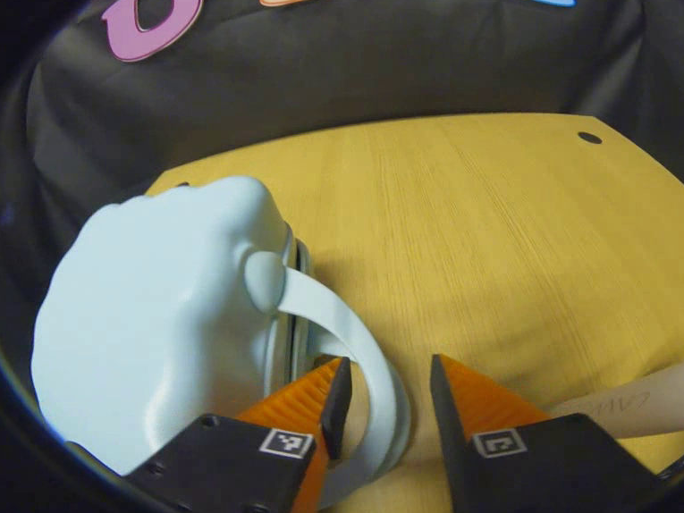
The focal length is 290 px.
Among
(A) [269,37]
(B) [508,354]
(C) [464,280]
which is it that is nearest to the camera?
(B) [508,354]

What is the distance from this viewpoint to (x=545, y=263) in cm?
21.8

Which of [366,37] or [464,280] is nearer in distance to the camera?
[464,280]

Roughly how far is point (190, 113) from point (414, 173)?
1.469 feet

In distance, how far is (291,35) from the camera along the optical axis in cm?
29.8

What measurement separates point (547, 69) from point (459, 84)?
0.20 metres

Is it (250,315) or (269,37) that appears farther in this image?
(269,37)

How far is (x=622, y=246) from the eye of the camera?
0.20 meters

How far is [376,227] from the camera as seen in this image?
301 millimetres

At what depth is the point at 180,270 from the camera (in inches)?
4.86

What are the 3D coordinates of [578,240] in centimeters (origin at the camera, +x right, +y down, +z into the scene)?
(24.2, -1.5, 22.0)

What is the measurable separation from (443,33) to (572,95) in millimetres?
334

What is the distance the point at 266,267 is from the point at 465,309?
0.528ft

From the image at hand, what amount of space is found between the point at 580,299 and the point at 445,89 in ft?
1.46

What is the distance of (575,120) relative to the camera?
1.253ft

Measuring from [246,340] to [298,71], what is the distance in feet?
1.50

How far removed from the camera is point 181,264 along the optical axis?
125 millimetres

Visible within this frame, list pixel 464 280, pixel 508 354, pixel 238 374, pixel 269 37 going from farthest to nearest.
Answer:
pixel 269 37 → pixel 464 280 → pixel 508 354 → pixel 238 374

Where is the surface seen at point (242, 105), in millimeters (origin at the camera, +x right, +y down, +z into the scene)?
(-196, -305, 436)

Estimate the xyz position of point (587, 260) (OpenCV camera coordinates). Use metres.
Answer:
(0.237, 0.008, 0.203)

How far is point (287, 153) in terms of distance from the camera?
0.47m

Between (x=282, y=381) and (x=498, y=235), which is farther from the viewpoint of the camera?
(x=498, y=235)

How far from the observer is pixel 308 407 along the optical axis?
0.10 m
